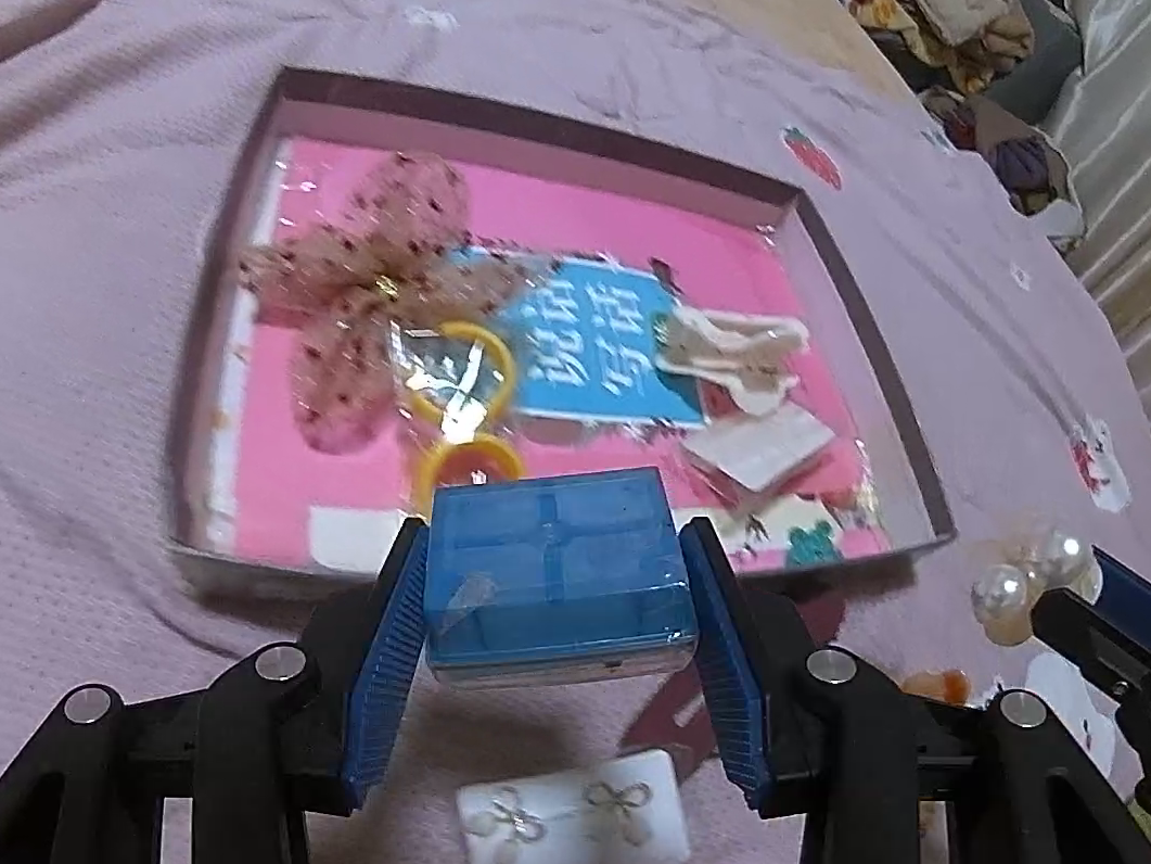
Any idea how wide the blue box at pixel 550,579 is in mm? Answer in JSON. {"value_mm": 40}
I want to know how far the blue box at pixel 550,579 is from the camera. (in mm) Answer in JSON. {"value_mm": 98}
